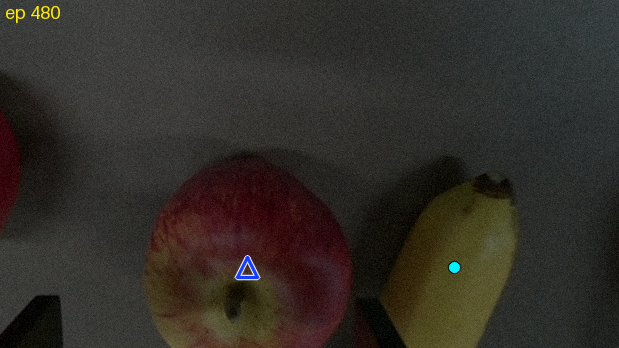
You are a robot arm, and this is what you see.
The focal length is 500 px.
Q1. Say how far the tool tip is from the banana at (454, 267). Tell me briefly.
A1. approx 3.7 inches

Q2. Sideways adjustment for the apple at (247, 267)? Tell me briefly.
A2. That's 0.5 inches right.

